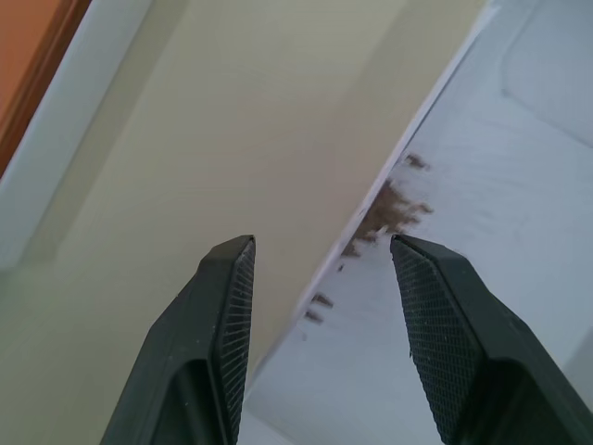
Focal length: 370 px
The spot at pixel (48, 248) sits 0.125 m from the camera.
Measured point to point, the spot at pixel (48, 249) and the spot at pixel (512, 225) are 0.161 m apart.
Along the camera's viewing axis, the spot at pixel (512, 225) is 0.126 m out.
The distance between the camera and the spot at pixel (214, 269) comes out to 0.077 m.
